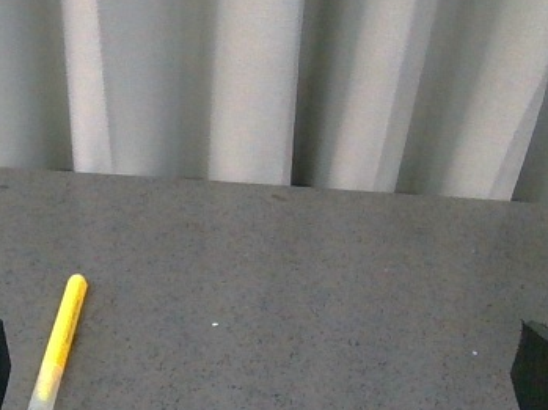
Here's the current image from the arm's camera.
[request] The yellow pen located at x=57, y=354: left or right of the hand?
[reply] Left, no doubt.
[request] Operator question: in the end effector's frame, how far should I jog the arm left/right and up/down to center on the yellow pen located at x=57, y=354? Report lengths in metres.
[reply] Move the gripper 0.104m left and 0.226m down.
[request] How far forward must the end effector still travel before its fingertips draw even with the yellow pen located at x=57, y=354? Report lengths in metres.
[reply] 0.245m more.
